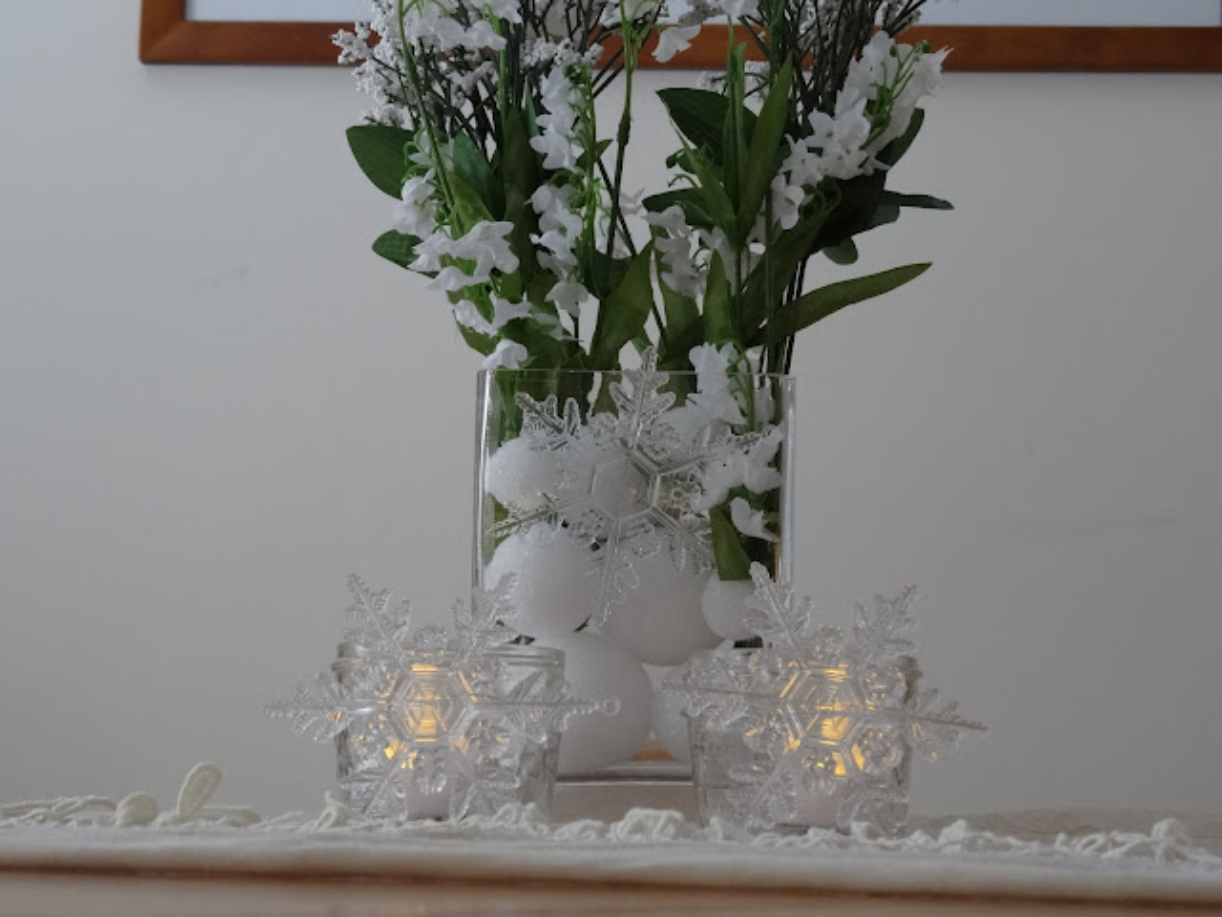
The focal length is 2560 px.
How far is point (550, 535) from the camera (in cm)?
88.5
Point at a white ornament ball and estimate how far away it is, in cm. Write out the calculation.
Pixel: (600, 684)
Edges: (598, 637), (608, 765)
Size in pixels = sqrt((608 - 598)^2 + (765 - 637)^2) = 128 px
Real size: about 4.4 cm
Distance = focal length * real size / size in pixels = 2560 * 4.4 / 128 = 88.0 cm
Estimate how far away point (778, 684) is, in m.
0.805
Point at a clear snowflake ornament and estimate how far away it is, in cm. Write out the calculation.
Pixel: (438, 709)
Edges: (273, 702), (613, 709)
Size in pixels = sqrt((613 - 273)^2 + (709 - 702)^2) = 340 px
Real size: about 10.7 cm
Distance = focal length * real size / size in pixels = 2560 * 10.7 / 340 = 80.6 cm
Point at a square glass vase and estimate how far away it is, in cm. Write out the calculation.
Pixel: (632, 530)
Edges: (617, 778), (648, 362)
Size in pixels = sqrt((648 - 617)^2 + (778 - 362)^2) = 417 px
Real size: about 14.5 cm
Distance = focal length * real size / size in pixels = 2560 * 14.5 / 417 = 89.0 cm
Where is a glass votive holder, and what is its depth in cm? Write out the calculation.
Pixel: (799, 744)
Edges: (690, 730), (911, 757)
Size in pixels = sqrt((911 - 690)^2 + (757 - 730)^2) = 223 px
Real size: about 7.0 cm
Distance = focal length * real size / size in pixels = 2560 * 7.0 / 223 = 80.4 cm
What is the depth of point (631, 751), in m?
0.893
